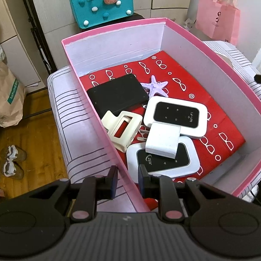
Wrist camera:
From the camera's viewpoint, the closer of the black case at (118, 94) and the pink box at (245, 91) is the pink box.
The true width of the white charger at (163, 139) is 4.0 cm.
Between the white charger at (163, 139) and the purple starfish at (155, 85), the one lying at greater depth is the purple starfish.
